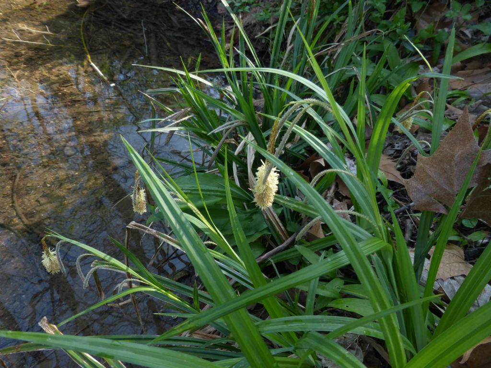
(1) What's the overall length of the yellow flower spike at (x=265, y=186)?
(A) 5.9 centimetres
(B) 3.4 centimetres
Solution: A
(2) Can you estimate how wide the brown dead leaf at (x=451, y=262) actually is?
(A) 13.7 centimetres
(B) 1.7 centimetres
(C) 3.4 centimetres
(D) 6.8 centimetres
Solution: D
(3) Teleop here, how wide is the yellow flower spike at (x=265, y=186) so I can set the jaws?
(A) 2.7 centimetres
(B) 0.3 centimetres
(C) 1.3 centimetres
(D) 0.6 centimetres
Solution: A
